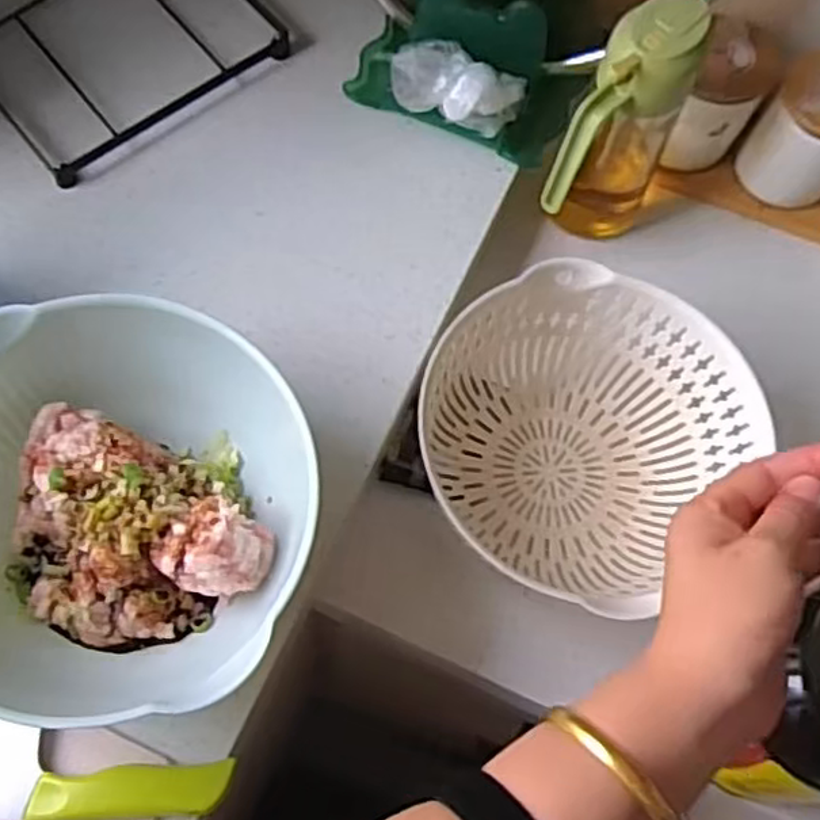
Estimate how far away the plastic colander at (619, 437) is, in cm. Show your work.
Edges: (448, 326), (690, 502)
Physical size: about 20.9 cm
Size in the image = sqrt((690 - 448)^2 + (502 - 326)^2) = 299 px
Focal length: about 860 px
Depth = focal length * physical size / size in the image = 860 * 20.9 / 299 = 60.1 cm
